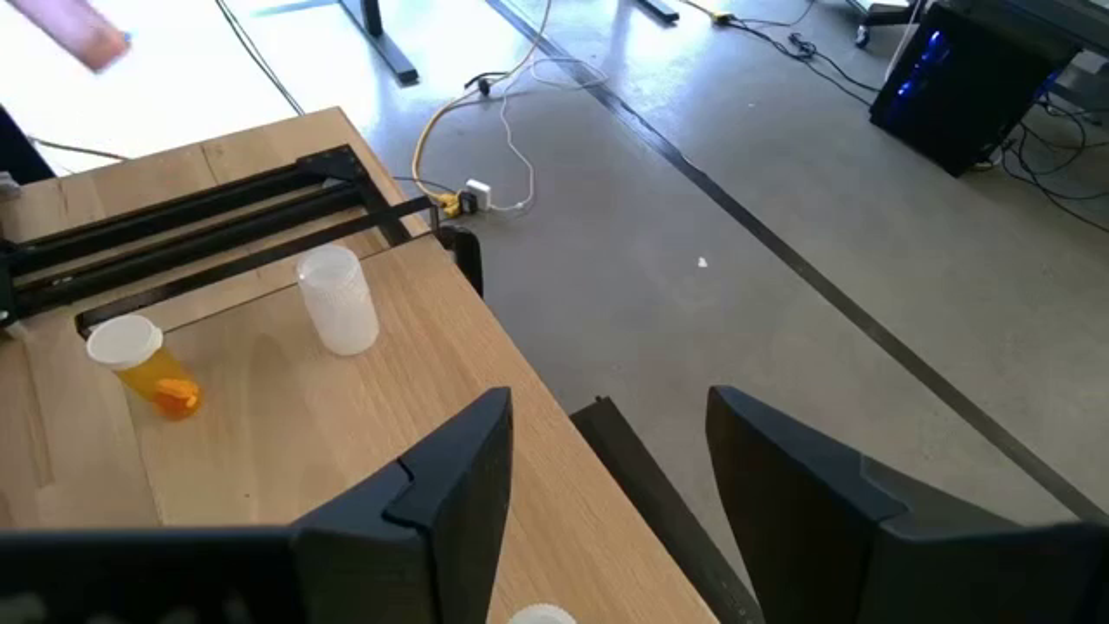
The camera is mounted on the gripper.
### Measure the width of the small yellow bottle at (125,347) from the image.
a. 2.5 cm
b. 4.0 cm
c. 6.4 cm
a. 2.5 cm

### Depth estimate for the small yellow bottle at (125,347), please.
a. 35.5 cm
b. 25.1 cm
b. 25.1 cm

